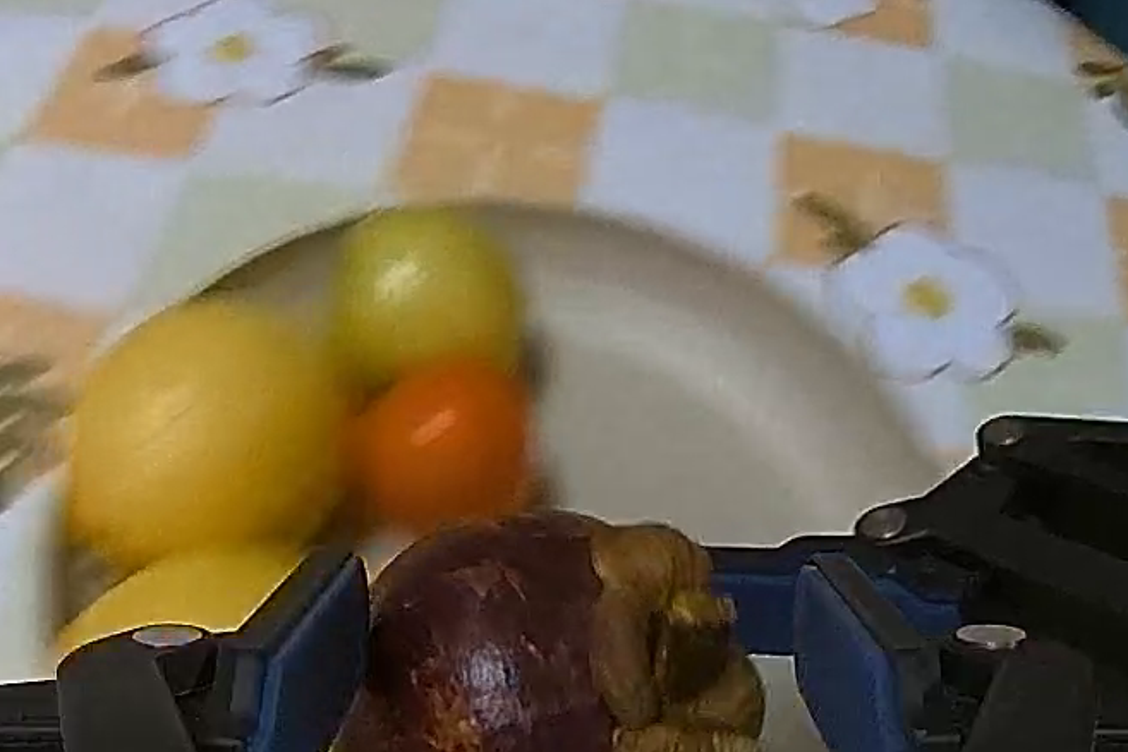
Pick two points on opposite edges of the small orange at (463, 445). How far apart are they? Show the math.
Physical span: about 3.6 cm
Edge pixels: (352, 457), (533, 439)
Span in pixels = sqrt((533 - 352)^2 + (457 - 439)^2) = 182 px
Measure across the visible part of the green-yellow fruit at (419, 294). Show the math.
Physical span: about 4.1 cm
Edge pixels: (331, 308), (518, 280)
Span in pixels = sqrt((518 - 331)^2 + (308 - 280)^2) = 189 px
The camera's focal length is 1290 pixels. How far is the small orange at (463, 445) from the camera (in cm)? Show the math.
Depth = focal length * physical span / span in pixels = 1290 * 3.6 / 182 = 25.5 cm
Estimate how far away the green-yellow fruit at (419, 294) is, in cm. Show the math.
Depth = focal length * physical span / span in pixels = 1290 * 4.1 / 189 = 28.0 cm
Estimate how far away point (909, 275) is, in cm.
35.3
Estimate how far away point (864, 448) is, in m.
0.29
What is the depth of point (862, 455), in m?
0.29
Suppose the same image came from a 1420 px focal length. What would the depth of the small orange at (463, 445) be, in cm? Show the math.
Depth = focal length * physical span / span in pixels = 1420 * 3.6 / 182 = 28.1 cm
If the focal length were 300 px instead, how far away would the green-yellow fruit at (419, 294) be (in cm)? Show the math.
Depth = focal length * physical span / span in pixels = 300 * 4.1 / 189 = 6.5 cm
